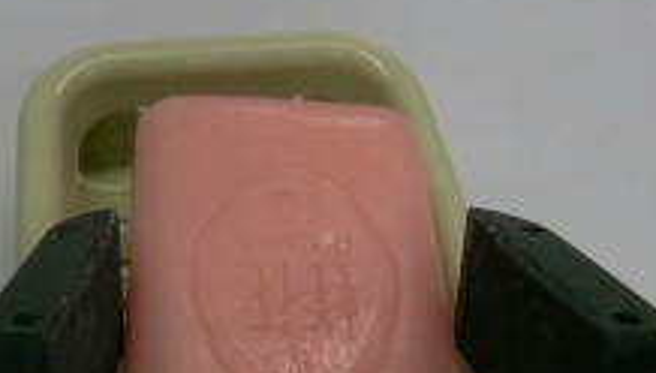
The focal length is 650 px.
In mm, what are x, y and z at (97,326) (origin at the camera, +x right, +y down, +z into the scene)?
(-29, 18, 78)

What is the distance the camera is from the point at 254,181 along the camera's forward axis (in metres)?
0.093

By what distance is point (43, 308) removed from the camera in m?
0.066

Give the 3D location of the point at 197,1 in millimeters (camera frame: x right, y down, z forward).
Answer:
(-38, -54, 188)

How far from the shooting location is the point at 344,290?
8.8cm

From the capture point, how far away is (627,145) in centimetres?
19.4

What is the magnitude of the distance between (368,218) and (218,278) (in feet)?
0.077

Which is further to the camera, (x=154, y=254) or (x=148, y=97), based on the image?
(x=148, y=97)

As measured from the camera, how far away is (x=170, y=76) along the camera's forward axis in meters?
0.138

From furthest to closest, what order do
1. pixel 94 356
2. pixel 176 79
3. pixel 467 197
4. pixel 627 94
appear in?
pixel 627 94 > pixel 467 197 > pixel 176 79 > pixel 94 356

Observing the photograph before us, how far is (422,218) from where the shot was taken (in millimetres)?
97

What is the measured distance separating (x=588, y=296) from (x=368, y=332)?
0.085ft

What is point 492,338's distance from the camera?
3.54 inches

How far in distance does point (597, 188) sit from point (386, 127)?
10.2cm

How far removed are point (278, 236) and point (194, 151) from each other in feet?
0.059

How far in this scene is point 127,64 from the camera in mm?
134

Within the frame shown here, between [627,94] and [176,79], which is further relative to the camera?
[627,94]
